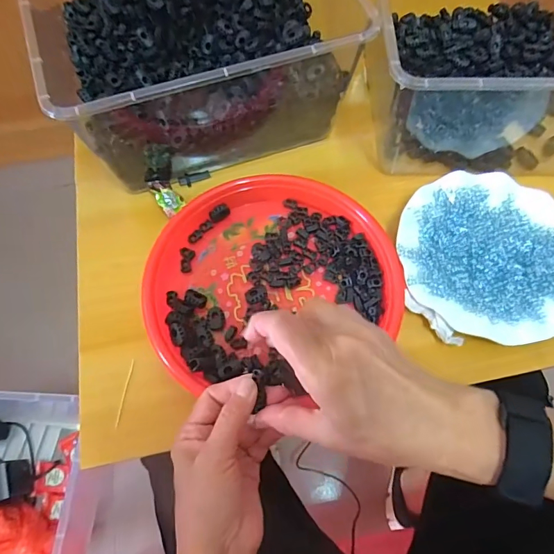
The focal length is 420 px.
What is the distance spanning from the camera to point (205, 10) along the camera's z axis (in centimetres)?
51.1

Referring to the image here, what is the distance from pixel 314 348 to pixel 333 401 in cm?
3.2

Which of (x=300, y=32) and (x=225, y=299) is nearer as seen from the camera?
(x=225, y=299)

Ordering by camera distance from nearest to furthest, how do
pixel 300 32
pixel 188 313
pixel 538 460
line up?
pixel 538 460
pixel 188 313
pixel 300 32

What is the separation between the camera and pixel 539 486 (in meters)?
0.223

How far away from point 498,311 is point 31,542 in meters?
0.623

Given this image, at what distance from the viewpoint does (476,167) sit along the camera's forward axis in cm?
47.6

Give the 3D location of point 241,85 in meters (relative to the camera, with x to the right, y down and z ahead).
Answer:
(-0.039, -0.215, 0.471)

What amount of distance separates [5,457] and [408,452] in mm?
662

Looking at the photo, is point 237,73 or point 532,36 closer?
point 237,73

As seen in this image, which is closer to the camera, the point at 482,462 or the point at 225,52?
the point at 482,462

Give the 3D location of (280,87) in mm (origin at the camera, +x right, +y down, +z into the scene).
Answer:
(3, -196, 433)

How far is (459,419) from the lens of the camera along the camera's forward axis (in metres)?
0.242

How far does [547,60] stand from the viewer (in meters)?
0.532

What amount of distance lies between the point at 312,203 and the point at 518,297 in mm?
222

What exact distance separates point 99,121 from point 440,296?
373 mm

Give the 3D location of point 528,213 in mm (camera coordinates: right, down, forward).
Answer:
(265, -67, 442)

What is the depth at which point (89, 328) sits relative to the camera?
41.1 centimetres

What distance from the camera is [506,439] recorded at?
233 millimetres

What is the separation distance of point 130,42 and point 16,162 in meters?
0.751

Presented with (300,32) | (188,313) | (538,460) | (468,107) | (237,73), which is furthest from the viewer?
(468,107)

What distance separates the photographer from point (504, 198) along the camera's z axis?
0.449m

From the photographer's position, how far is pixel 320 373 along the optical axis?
0.795 ft
